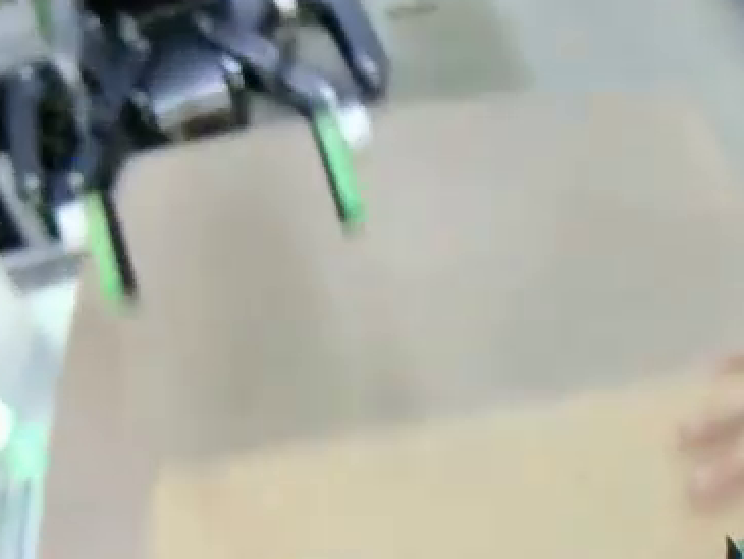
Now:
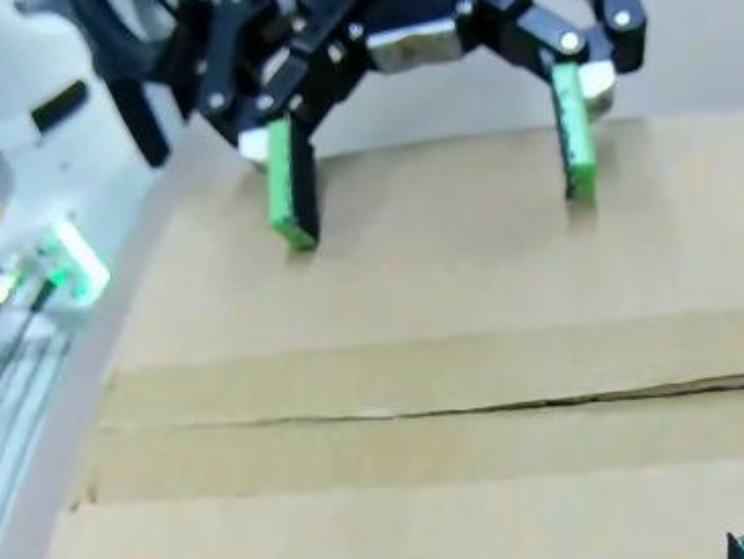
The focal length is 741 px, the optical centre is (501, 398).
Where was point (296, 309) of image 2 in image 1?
out of view
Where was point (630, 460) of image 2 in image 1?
out of view
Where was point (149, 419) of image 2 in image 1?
out of view
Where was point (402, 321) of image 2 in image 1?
out of view
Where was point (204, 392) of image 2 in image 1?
out of view
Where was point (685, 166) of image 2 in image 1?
[498, 455]
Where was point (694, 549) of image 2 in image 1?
out of view
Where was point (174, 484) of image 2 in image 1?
out of view
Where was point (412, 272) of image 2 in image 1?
out of view
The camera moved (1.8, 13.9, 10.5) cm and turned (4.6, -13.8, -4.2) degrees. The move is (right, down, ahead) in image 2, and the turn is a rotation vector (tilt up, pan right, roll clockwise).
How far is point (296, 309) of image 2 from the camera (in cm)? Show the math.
Match in image 1: out of view, so can't triangulate
Depth ~ 22.3 cm
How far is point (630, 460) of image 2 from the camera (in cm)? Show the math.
Match in image 1: out of view, so can't triangulate
Depth ~ 17.3 cm
